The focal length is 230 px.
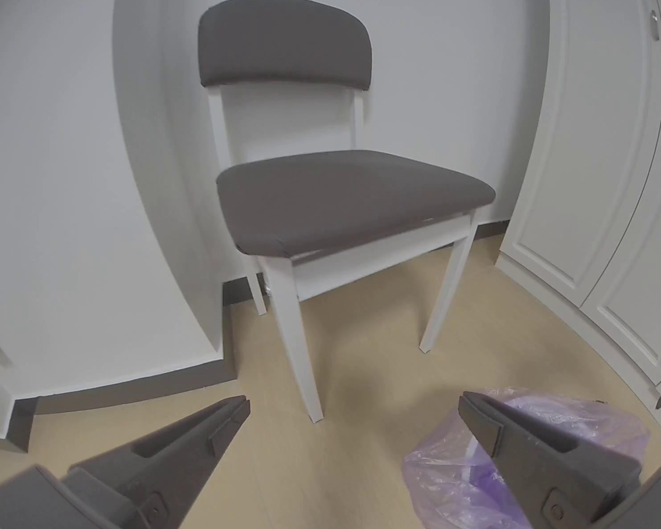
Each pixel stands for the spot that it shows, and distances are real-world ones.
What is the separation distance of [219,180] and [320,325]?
0.46 metres

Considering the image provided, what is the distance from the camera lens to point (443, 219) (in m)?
0.31

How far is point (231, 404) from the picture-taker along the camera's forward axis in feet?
0.26

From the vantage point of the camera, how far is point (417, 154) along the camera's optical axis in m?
0.71

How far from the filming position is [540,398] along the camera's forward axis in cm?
20.7

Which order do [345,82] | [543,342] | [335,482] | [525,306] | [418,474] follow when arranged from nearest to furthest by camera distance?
[418,474] → [335,482] → [345,82] → [543,342] → [525,306]

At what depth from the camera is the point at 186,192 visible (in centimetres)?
51.0

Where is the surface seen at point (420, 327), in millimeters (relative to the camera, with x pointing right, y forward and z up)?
(265, 634, -184)

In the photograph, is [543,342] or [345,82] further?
[543,342]

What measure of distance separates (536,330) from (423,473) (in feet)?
2.36

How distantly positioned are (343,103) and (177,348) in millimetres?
709

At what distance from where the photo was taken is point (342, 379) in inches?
20.12

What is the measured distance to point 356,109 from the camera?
0.53 metres

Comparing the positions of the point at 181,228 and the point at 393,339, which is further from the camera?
the point at 393,339

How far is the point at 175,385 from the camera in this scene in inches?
17.79

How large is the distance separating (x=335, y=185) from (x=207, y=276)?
45.3cm

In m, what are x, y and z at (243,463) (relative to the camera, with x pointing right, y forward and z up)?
(-0.183, 0.349, -0.391)

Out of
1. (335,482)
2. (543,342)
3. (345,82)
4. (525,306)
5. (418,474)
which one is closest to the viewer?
(418,474)

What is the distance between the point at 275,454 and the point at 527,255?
1.03m

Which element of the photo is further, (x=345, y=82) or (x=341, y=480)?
(x=345, y=82)

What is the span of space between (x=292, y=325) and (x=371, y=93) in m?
0.64

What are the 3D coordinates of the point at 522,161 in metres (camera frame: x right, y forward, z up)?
(0.968, 0.904, 0.556)

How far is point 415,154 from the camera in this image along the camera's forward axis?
2.320ft
